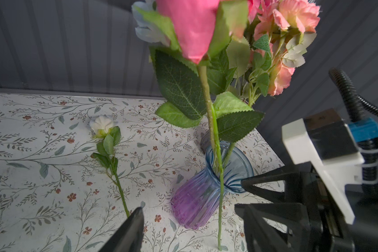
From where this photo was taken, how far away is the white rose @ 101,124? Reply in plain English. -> Maybe 16.6 inches.
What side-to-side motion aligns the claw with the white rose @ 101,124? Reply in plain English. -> About 10.0 inches to the left, I think.
